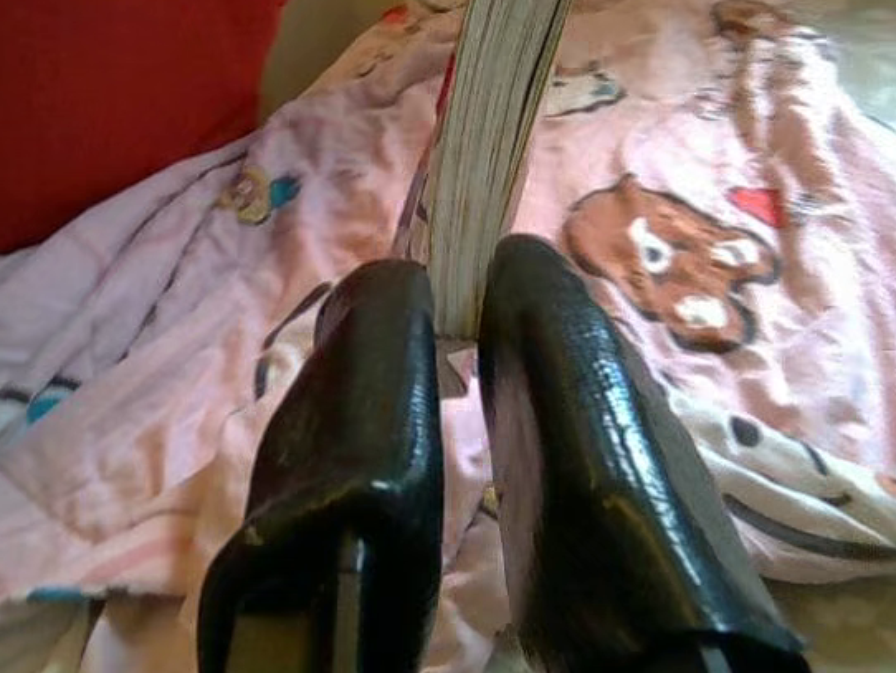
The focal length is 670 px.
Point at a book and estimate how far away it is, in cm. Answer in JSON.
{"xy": [467, 184], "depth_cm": 9.6}
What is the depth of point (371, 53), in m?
0.968
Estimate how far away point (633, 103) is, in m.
0.819
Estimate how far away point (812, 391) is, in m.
0.472
